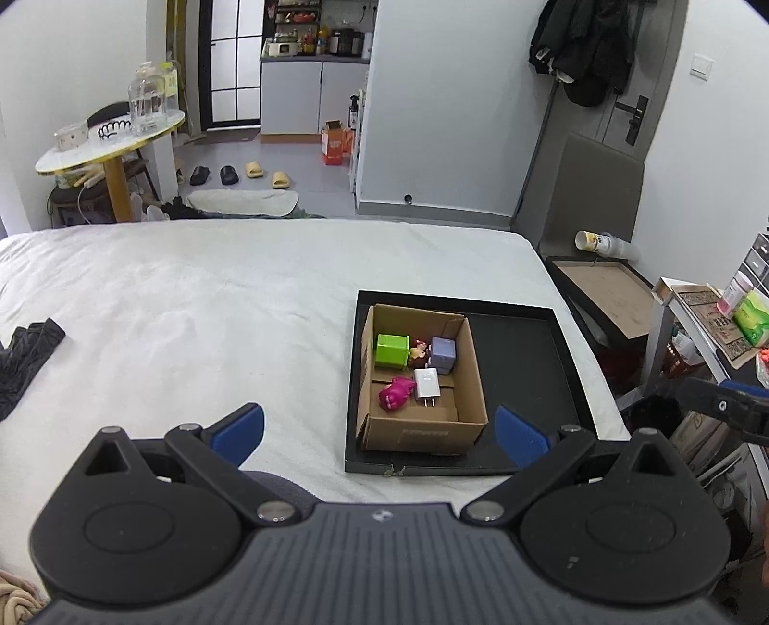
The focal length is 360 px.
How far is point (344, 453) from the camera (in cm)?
44.3
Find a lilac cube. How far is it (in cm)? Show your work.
Location: (441, 348)
Edges: (439, 373), (445, 338)
Size in the image = sqrt((445 - 439)**2 + (373 - 338)**2) = 36 px
Actual size ~ 5.8 cm
Depth = focal length * actual size / size in the image = 360 * 5.8 / 36 = 58.0 cm
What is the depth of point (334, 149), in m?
2.265
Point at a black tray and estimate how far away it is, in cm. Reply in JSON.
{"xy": [527, 369], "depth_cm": 62.2}
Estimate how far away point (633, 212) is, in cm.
100.6
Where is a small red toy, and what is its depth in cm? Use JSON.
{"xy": [393, 395], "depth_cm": 50.2}
